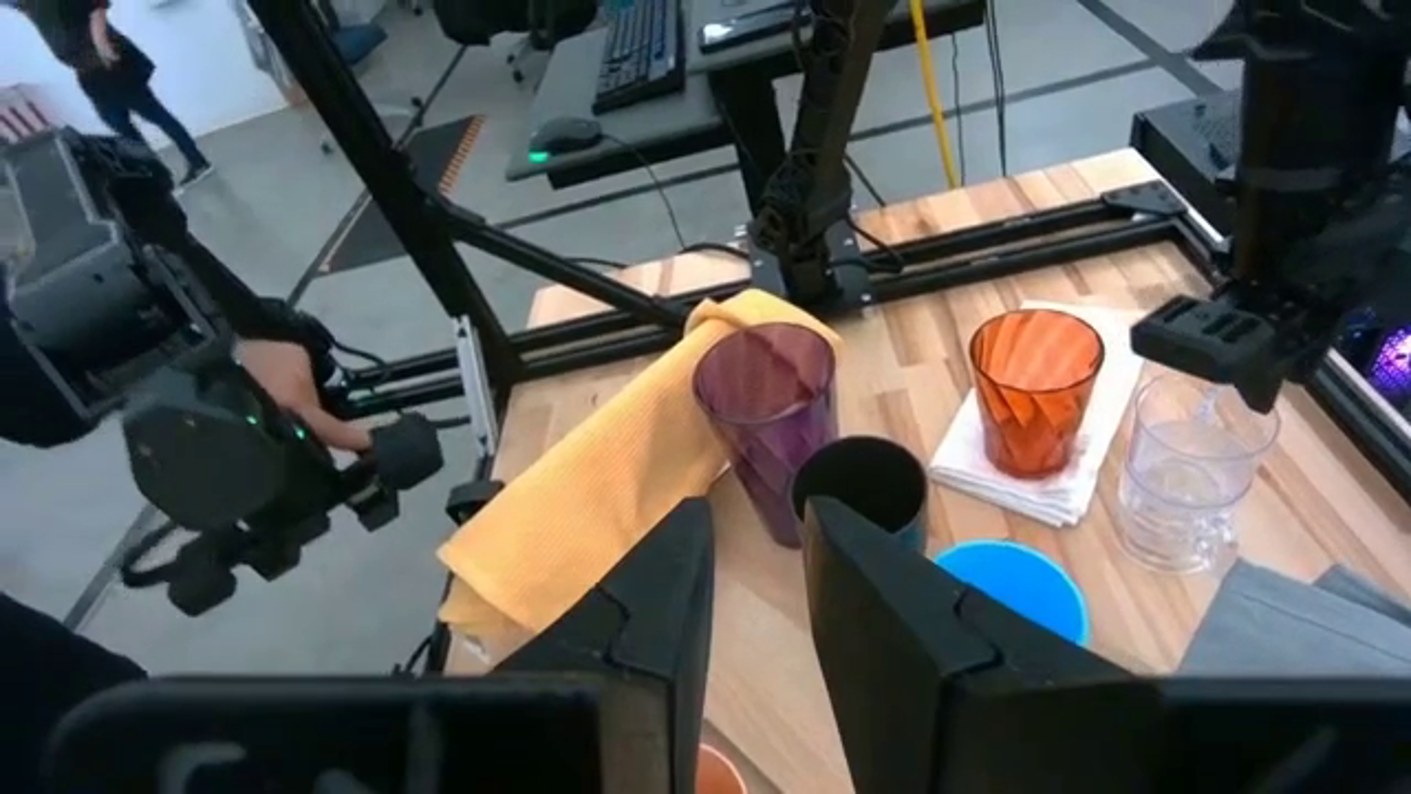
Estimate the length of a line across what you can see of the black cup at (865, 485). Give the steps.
Physical size ≈ 7.3 cm
Endpoints: (802, 467), (925, 502)
Size in pixels = √((925 − 802)² + (502 − 467)²) = 128 px
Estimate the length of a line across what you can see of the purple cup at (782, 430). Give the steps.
Physical size ≈ 7.7 cm
Endpoints: (730, 458), (831, 404)
Size in pixels = √((831 − 730)² + (458 − 404)²) = 115 px
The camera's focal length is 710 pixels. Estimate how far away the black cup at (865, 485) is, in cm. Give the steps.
Depth = focal length × physical size ÷ size in pixels = 710 × 7.3 ÷ 128 = 40.5 cm
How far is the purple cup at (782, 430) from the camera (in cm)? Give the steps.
Depth = focal length × physical size ÷ size in pixels = 710 × 7.7 ÷ 115 = 47.5 cm
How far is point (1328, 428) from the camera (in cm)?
54.0
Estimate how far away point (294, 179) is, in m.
4.296
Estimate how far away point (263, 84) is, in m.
5.001
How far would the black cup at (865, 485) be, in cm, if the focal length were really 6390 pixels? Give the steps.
Depth = focal length × physical size ÷ size in pixels = 6390 × 7.3 ÷ 128 = 364.4 cm
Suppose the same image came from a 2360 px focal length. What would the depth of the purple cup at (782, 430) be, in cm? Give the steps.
Depth = focal length × physical size ÷ size in pixels = 2360 × 7.7 ÷ 115 = 158.0 cm
